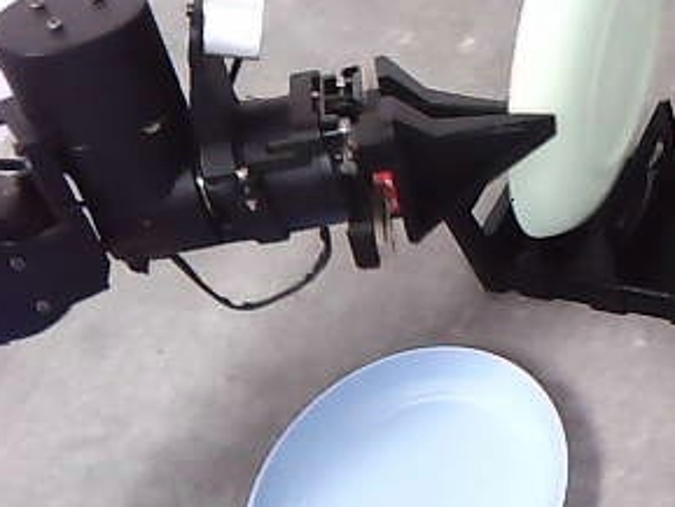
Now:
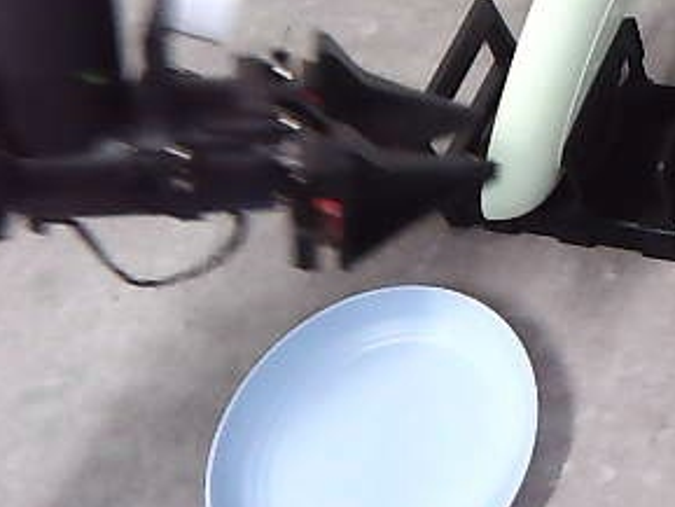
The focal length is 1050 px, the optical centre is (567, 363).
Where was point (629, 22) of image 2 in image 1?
[664, 105]
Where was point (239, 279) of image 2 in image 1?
[281, 334]
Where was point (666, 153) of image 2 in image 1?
out of view
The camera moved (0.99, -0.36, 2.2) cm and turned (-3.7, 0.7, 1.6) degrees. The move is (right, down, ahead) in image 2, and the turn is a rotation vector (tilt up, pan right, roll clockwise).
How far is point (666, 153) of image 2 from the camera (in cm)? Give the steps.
Match in image 1: out of view, so can't triangulate
Estimated depth: about 56.3 cm
